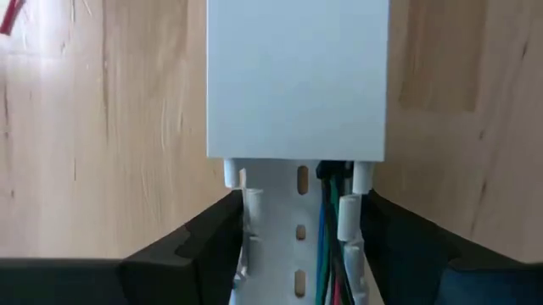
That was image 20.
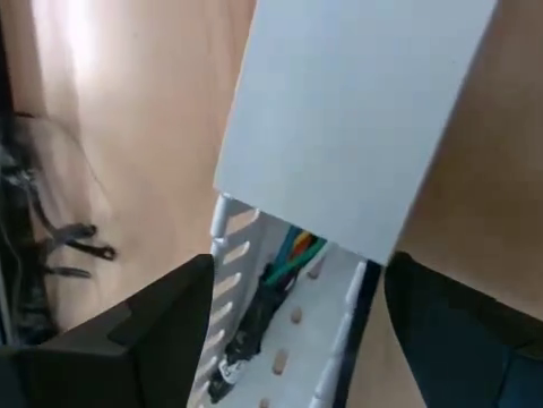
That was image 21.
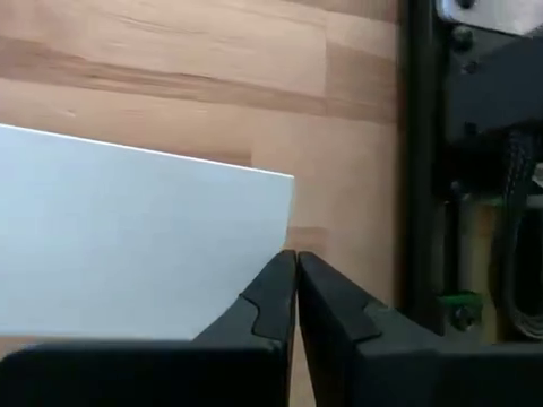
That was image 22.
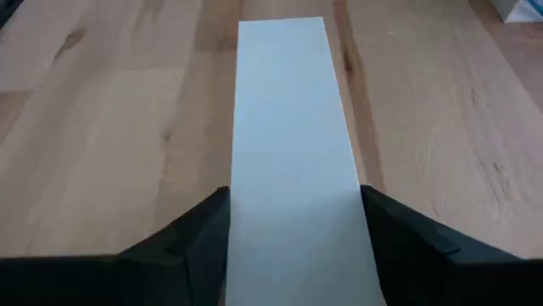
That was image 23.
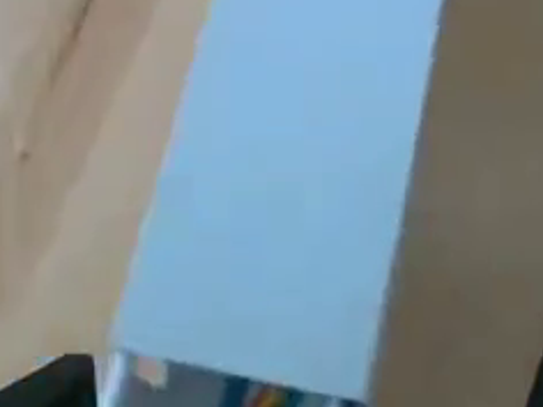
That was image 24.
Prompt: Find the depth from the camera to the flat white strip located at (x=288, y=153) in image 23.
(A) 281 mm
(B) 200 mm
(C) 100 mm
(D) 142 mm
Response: (C) 100 mm

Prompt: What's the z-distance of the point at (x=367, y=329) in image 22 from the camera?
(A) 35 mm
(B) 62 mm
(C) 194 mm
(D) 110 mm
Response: (B) 62 mm

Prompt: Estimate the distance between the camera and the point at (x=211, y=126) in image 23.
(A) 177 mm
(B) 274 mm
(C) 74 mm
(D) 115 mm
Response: (D) 115 mm

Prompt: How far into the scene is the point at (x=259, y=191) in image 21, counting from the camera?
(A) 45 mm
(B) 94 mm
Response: (B) 94 mm

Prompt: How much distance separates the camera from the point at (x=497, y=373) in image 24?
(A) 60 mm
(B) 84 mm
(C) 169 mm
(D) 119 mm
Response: (C) 169 mm

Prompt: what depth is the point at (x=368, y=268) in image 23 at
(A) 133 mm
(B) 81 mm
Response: (B) 81 mm

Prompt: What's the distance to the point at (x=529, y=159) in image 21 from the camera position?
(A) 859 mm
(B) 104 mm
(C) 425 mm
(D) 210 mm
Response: (B) 104 mm

